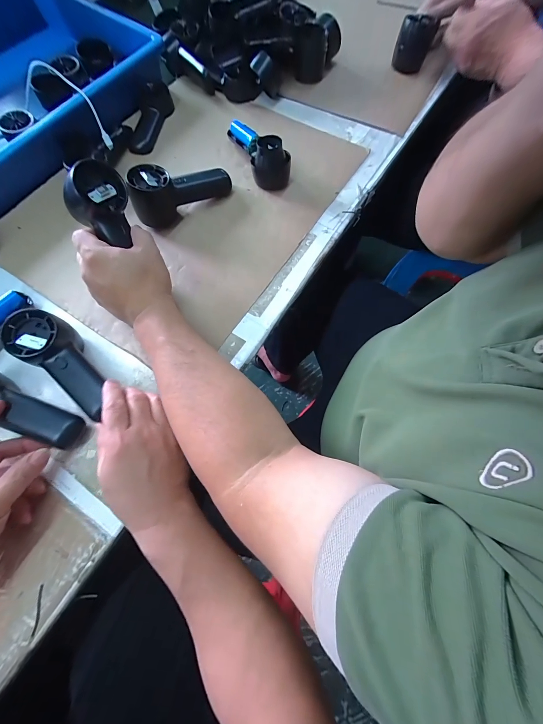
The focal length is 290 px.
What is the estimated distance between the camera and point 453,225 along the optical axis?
23.4cm

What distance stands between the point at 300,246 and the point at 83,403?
0.353m

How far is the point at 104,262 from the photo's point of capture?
1.045 feet

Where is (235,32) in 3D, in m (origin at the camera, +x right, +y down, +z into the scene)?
(-0.064, -0.585, 0.515)

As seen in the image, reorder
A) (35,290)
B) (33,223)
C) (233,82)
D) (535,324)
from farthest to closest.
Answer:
(233,82) > (33,223) > (35,290) > (535,324)

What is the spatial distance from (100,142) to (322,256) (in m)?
0.425

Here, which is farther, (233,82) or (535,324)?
(233,82)

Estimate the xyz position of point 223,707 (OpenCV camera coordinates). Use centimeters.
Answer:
(-3.9, 27.9, 23.4)

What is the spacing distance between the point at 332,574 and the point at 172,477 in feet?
0.599

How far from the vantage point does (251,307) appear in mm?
398

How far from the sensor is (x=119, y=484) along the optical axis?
0.878 ft

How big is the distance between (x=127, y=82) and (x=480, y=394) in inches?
27.65

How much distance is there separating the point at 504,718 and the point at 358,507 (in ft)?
0.306

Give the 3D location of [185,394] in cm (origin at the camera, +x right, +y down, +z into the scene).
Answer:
(-8.3, 3.1, 28.1)

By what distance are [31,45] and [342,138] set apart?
0.794 meters

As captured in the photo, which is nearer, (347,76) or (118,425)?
(118,425)

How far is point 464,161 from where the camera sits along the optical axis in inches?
7.70

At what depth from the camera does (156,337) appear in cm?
31.6

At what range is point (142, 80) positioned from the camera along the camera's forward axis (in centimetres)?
51.3

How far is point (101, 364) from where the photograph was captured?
0.374m

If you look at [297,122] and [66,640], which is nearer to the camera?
[66,640]

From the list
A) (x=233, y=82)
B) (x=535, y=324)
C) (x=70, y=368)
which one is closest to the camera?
(x=535, y=324)

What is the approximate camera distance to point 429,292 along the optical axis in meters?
0.610
